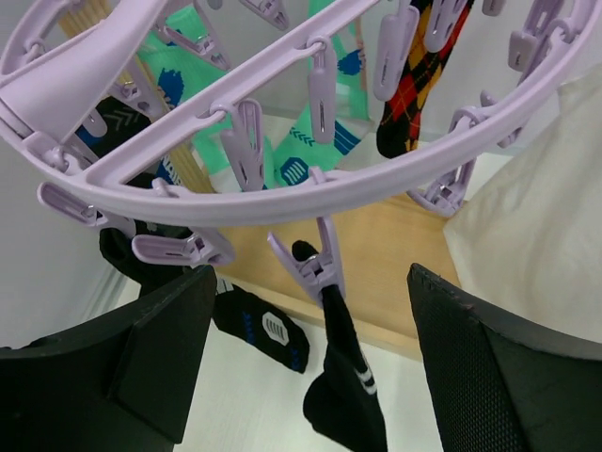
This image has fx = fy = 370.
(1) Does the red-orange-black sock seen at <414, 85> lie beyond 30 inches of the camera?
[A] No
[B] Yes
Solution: [A]
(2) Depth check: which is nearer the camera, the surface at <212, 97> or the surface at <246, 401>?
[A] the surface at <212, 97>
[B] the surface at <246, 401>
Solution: [A]
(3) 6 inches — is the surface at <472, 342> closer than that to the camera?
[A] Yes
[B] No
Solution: [A]
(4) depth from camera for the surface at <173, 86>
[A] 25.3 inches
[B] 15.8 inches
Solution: [B]
